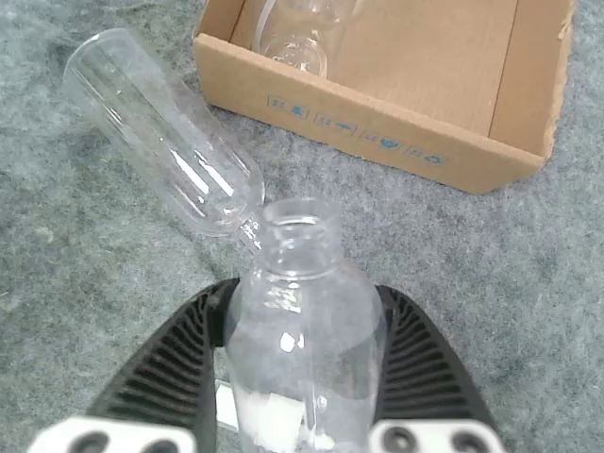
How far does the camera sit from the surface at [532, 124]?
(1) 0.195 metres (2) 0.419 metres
1
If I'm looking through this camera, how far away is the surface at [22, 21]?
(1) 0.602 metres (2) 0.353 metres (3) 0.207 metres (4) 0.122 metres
3
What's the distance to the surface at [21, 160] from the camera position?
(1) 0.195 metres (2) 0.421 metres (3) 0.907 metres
1
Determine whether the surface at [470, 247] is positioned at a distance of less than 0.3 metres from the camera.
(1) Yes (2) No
1
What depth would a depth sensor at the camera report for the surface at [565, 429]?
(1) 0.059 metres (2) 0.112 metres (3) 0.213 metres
3
